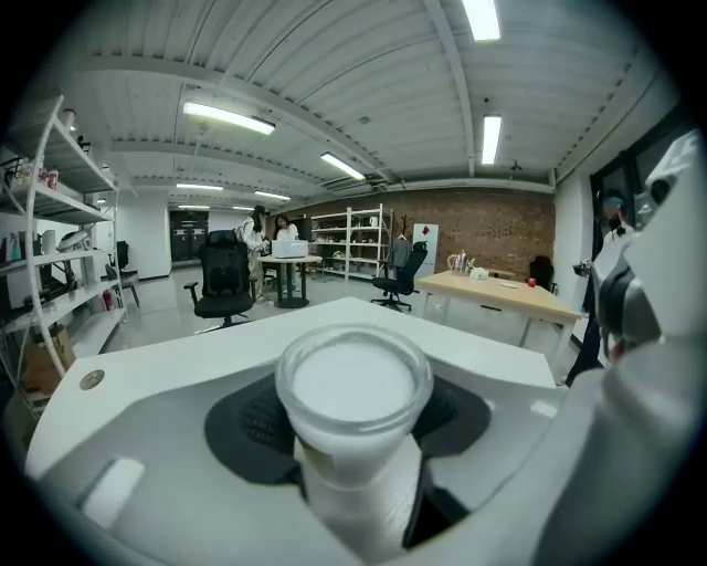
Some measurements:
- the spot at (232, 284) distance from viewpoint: 140.0 cm
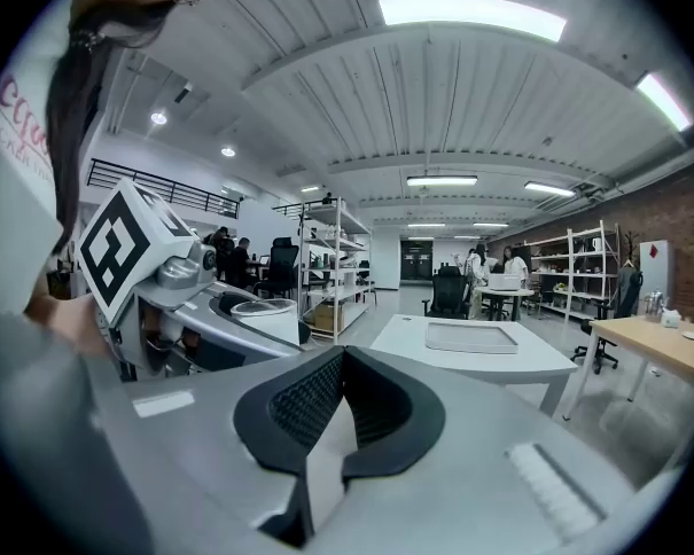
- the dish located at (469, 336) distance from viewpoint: 60.7 cm
